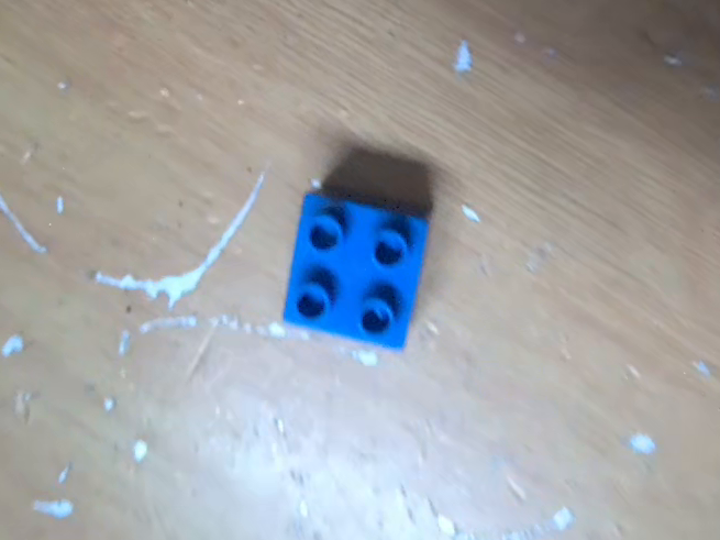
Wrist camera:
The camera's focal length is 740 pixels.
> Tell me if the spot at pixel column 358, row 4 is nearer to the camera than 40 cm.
Yes
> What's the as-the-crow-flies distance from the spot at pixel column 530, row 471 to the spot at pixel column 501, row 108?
91 mm
